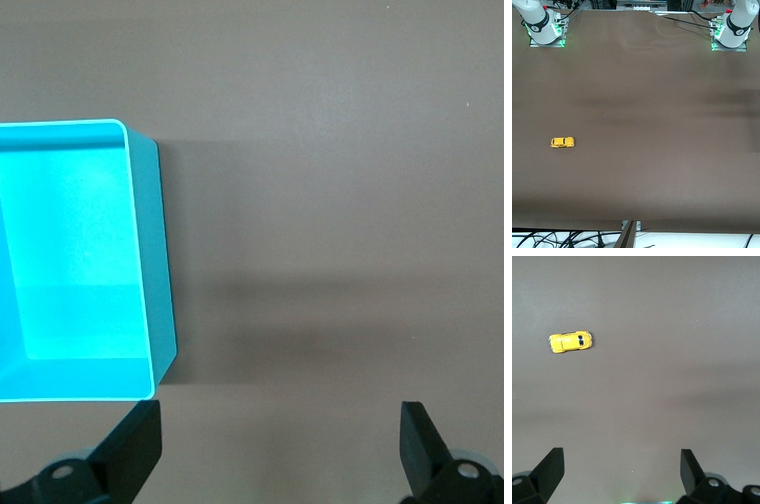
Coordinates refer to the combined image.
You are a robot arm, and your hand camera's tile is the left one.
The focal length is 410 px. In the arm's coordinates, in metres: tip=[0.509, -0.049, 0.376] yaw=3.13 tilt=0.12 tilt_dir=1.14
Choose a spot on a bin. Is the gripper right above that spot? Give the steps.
Bin: pixel (150, 264)
Going straight down, the gripper lands at: (315, 245)
Error right in the image ≈ -0.196 m
Error up in the image ≈ -0.008 m
Image right, in the arm's axes = (cos(yaw), sin(yaw)) = (cos(3.13), sin(3.13)) = (-1.000, 0.012)
Image up, in the arm's axes = (-sin(yaw), cos(yaw)) = (-0.012, -1.000)
Move = error right · image right + error up · image up = -0.196 · (-1.000, 0.012) + (-0.008) · (-0.012, -1.000) = (0.196, 0.006) m
New position = tip + move = (0.509, -0.049) + (0.196, 0.006) = (0.705, -0.043) m
Length of the move = √(0.196² + 0.006²) = 0.196 m
Lined up (within 0.02 m)? 0.196 ≥ 0.02, so no
